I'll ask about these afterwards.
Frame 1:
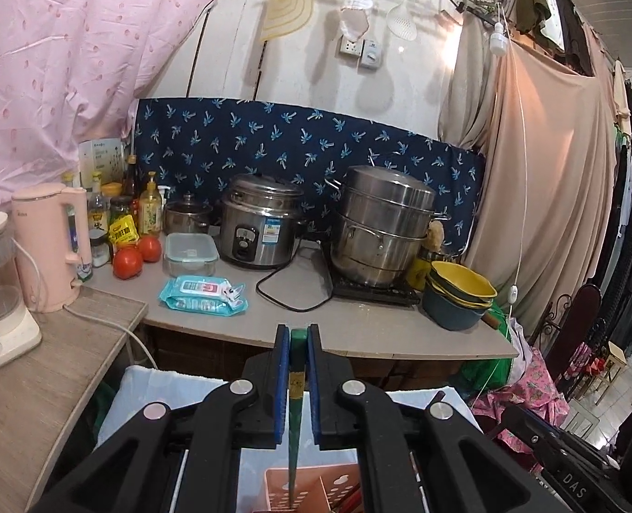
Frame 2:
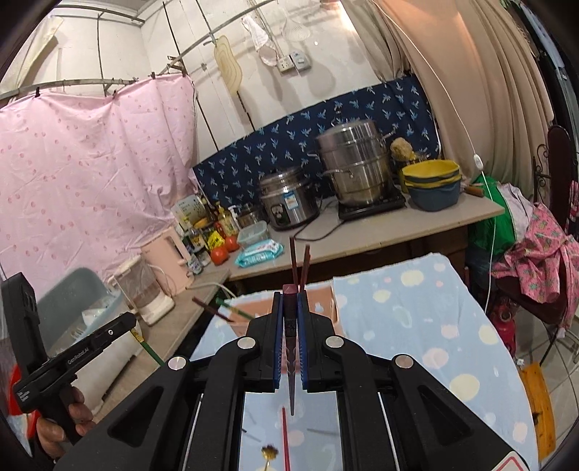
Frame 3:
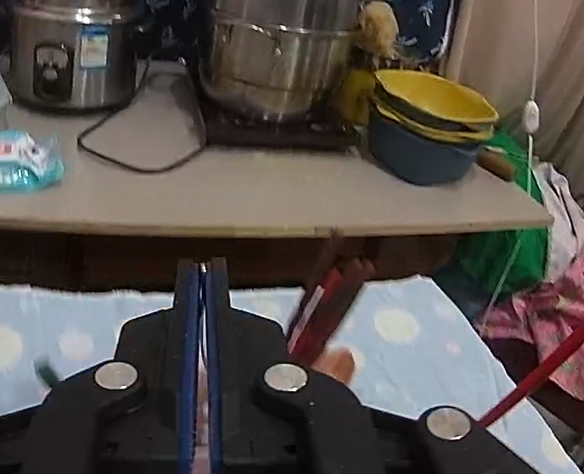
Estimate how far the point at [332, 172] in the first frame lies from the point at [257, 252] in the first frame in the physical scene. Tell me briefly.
About 43.9 cm apart.
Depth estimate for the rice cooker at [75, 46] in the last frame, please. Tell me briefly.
Looks like 75.6 cm.
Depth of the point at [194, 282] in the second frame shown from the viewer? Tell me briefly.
Close to 85.2 cm.
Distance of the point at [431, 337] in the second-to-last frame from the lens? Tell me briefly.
Close to 33.0 cm.
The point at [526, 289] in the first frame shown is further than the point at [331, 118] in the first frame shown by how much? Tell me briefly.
15.1 cm behind.
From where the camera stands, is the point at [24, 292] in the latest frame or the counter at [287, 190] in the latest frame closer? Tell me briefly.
Pretty sure it's the point at [24, 292] in the latest frame.
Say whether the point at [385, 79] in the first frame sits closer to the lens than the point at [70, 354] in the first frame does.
No
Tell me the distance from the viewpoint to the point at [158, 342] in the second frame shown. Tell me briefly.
It's roughly 53.7 cm from the lens.
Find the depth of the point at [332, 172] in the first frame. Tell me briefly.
Maybe 102.6 cm.
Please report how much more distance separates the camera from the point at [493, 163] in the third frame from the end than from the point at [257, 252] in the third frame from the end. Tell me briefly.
Roughly 13.6 cm farther from the camera.
